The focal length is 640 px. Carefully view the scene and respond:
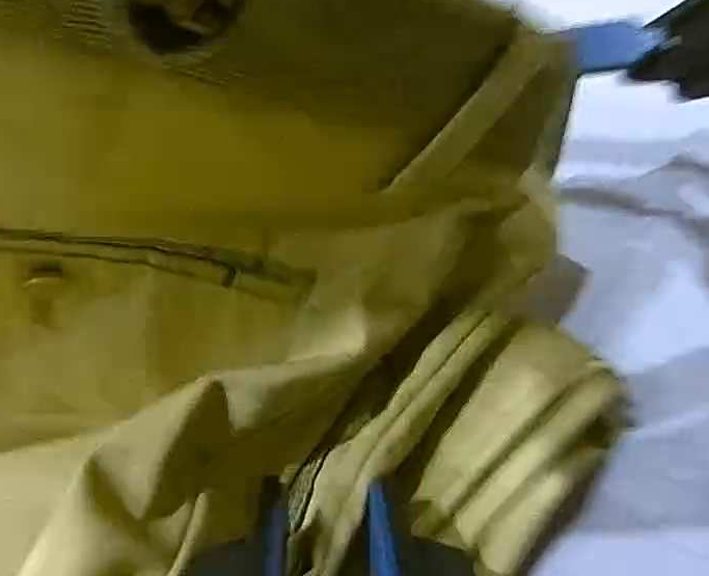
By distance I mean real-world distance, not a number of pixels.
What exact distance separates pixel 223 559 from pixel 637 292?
5.80 inches

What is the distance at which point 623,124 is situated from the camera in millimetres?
249

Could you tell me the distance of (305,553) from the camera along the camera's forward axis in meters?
0.12

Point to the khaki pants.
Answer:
[80,245]

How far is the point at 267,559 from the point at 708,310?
0.15 meters

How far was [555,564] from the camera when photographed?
0.13 meters

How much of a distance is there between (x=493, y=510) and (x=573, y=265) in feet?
0.33

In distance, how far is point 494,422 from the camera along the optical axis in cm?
13.1

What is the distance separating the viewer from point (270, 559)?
0.09m

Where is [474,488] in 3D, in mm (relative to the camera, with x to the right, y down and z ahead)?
(25, 41, 124)

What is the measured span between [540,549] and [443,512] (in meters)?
0.03

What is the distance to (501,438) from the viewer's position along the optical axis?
128mm

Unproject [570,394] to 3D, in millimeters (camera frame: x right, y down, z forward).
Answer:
(47, 23, 132)

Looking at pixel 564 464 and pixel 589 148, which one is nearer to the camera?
pixel 564 464

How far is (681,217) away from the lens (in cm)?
20.1

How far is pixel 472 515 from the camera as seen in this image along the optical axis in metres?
0.12

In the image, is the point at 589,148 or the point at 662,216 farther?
the point at 589,148
